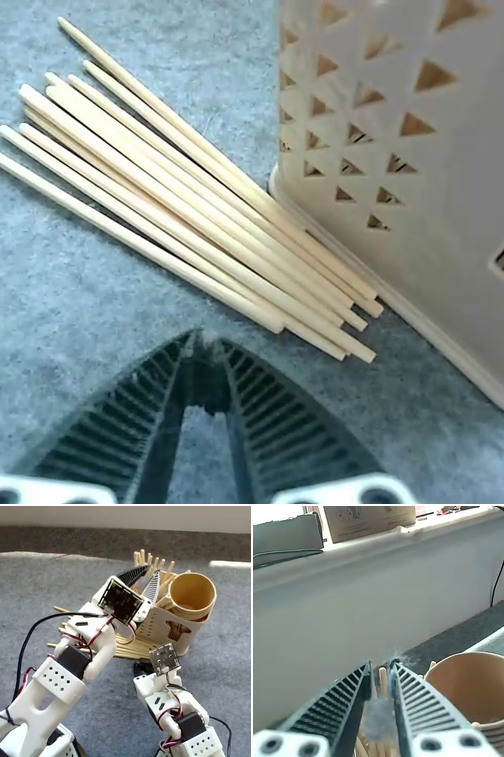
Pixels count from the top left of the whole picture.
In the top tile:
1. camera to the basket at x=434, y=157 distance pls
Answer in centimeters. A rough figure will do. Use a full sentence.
The depth of the basket at x=434, y=157 is 12cm.
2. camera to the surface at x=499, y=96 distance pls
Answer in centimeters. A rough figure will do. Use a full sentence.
The depth of the surface at x=499, y=96 is 10cm.
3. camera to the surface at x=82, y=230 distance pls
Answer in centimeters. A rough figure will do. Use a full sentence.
The depth of the surface at x=82, y=230 is 20cm.
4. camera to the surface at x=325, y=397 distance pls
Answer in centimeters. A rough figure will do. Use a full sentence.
The depth of the surface at x=325, y=397 is 17cm.
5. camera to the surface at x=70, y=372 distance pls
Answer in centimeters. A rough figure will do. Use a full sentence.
The depth of the surface at x=70, y=372 is 17cm.
